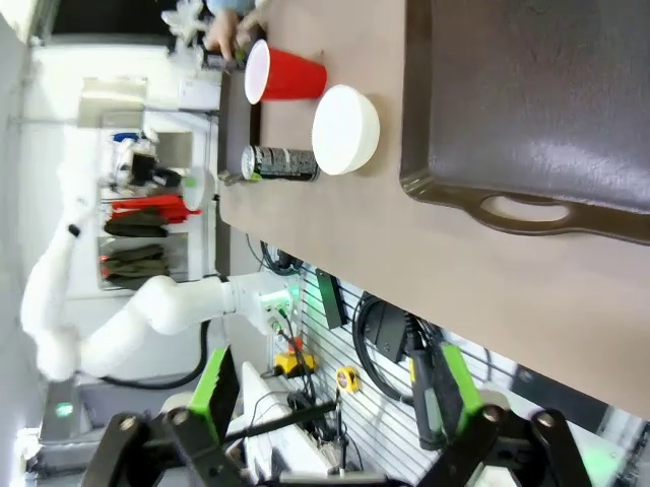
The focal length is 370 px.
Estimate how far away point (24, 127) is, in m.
2.843
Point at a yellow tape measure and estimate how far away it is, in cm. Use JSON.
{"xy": [348, 383], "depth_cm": 77.6}
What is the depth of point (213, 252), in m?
4.211
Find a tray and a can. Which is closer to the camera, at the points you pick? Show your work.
Tray: at (533, 86), depth ≈ 26.0 cm
Can: at (262, 162), depth ≈ 51.8 cm
Depths: 26.0 < 51.8
Closer: tray
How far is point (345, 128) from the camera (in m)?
0.421
